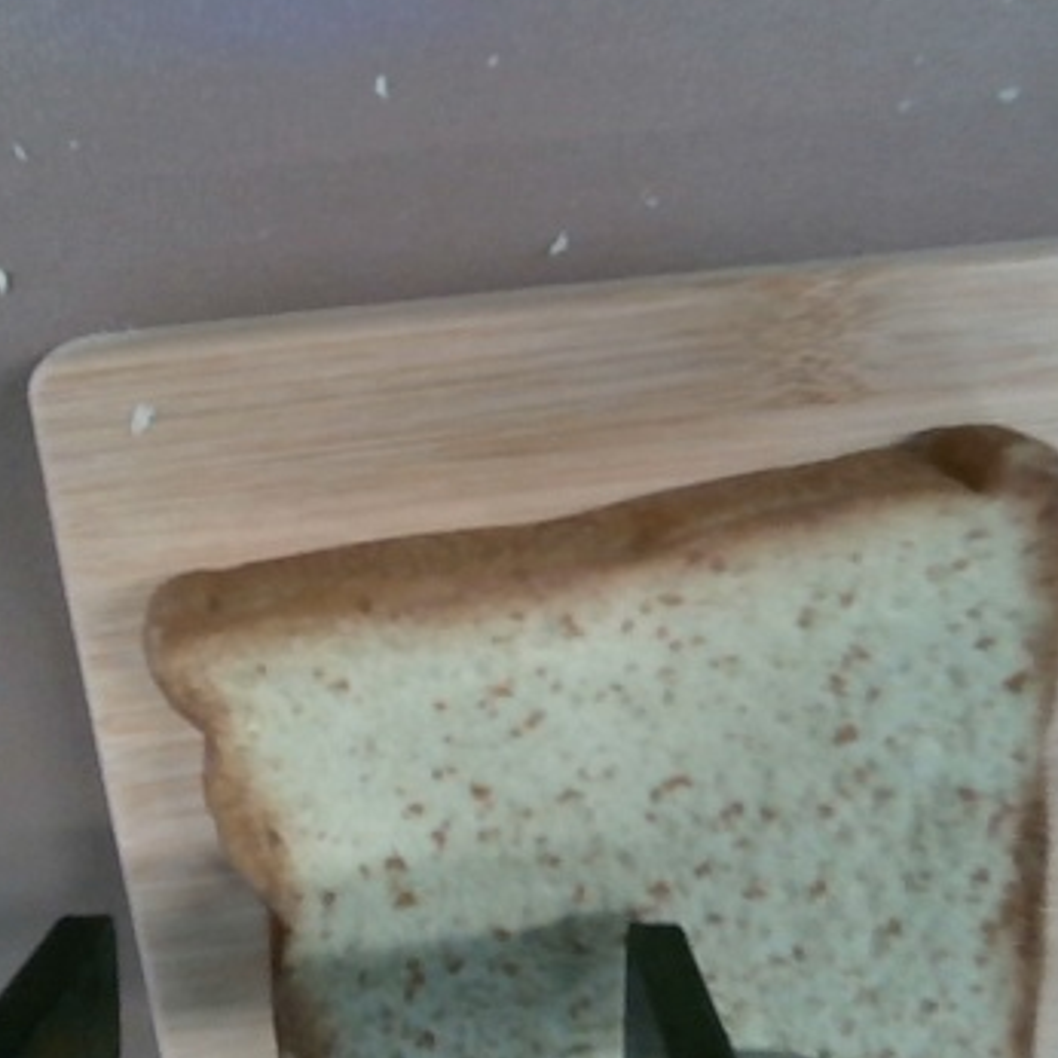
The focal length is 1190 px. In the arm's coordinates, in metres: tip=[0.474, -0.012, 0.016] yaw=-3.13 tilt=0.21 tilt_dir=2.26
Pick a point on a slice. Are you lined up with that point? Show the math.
Slice: pixel (738, 707)
Spot straight below the gripper: (379, 974)
Gap right in the picture ≈ 0.046 m
Gap up in the picture ≈ 0.041 m
Picture right, in the arm's axes = (cos(yaw), sin(yaw)) = (cos(-3.13), sin(-3.13)) = (-1.000, -0.012)
Picture up, in the arm's axes = (-sin(yaw), cos(yaw)) = (0.012, -1.000)
Move = gap right × picture right + gap up × picture up = 0.046 × (-1.000, -0.012) + 0.041 × (0.012, -1.000) = (-0.046, -0.042) m
New position = tip + move = (0.474, -0.012) + (-0.046, -0.042) = (0.428, -0.054) m
Length of the move = √((-0.046)² + (-0.042)²) = 0.062 m
Lined up (within 0.02 m)? 0.062 ≥ 0.02, so no
